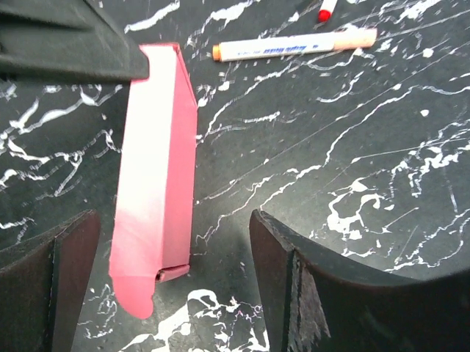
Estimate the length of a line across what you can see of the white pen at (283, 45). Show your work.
Actual span ≈ 12.3 cm
Edges: (212, 53), (376, 36)
Span in the image = √((376 − 212)² + (53 − 36)²) = 165 px
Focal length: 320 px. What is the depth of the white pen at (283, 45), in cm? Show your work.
Distance from the camera = focal length × actual span ÷ span in the image = 320 × 12.3 ÷ 165 = 23.9 cm
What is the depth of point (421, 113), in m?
0.227
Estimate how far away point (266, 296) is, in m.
0.118
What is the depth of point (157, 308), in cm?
22.4
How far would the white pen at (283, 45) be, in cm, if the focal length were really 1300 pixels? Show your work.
Distance from the camera = focal length × actual span ÷ span in the image = 1300 × 12.3 ÷ 165 = 96.9 cm
